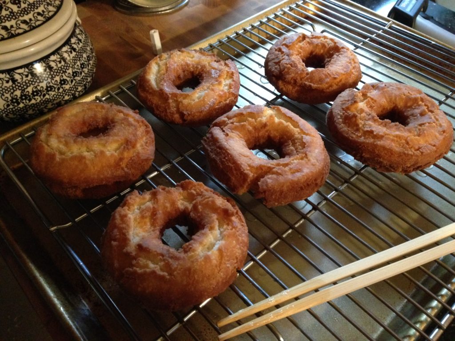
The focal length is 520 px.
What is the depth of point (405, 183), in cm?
39.1
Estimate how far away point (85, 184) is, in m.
0.347
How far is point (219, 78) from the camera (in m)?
0.408
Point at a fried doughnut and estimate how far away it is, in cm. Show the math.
Pixel: (168, 262)
Edges: (102, 257), (247, 233)
Size in the image = sqrt((247 - 102)**2 + (257 - 233)**2) = 147 px
Actual size ~ 8.8 cm
Depth = focal length * actual size / size in the image = 520 * 8.8 / 147 = 31.1 cm
